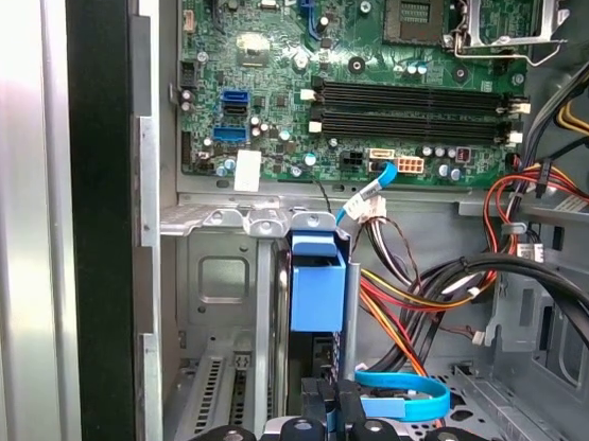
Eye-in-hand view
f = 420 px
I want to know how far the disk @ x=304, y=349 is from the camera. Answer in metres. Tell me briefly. Measured from the camera, the disk @ x=304, y=349 is 0.172 metres away.
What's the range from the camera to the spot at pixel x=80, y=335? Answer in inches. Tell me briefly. From the lens, the spot at pixel x=80, y=335 is about 5.7 inches away.
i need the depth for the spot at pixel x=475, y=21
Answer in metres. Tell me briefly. In camera coordinates, the spot at pixel x=475, y=21 has a depth of 0.292 metres.
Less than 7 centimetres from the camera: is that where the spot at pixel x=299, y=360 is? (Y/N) N.
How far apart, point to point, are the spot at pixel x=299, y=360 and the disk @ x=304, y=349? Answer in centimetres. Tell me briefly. Going straight from the spot at pixel x=299, y=360 to the disk @ x=304, y=349 covers 0.5 centimetres.
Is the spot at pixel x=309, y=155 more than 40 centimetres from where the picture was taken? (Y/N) N.
